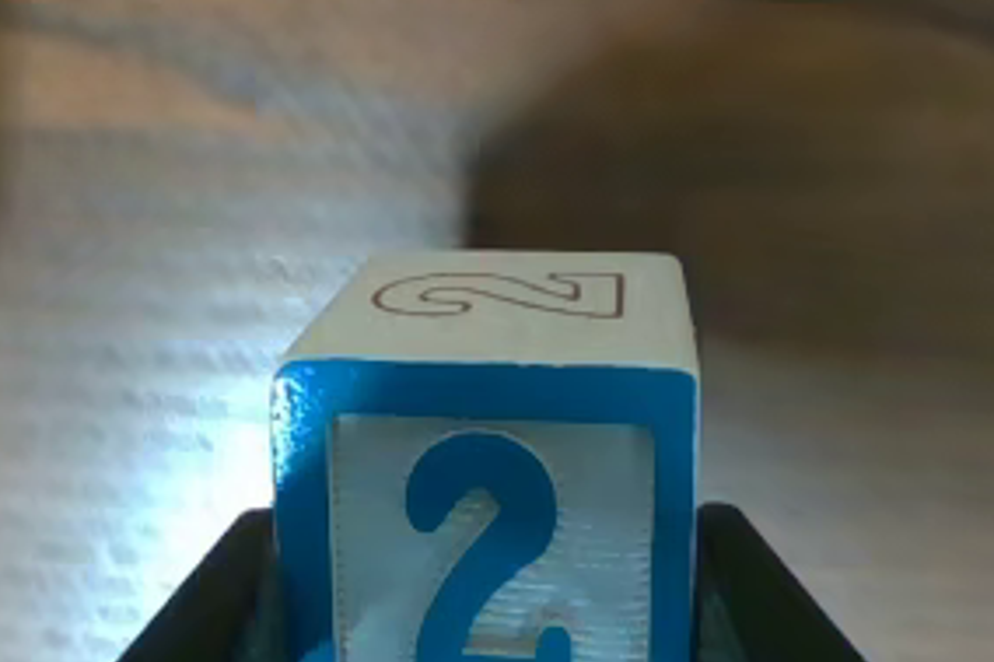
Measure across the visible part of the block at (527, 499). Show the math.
Physical size: about 2.8 cm
Endpoints: (278, 491), (690, 505)
Size in the image = sqrt((690 - 278)^2 + (505 - 491)^2) = 412 px
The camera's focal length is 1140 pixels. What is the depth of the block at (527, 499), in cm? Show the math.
Distance from the camera = focal length * physical size / size in the image = 1140 * 2.8 / 412 = 7.7 cm
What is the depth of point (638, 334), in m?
0.08
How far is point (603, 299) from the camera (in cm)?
9.1
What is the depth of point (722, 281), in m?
0.12
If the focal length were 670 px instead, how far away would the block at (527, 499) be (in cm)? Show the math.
Distance from the camera = focal length * physical size / size in the image = 670 * 2.8 / 412 = 4.6 cm
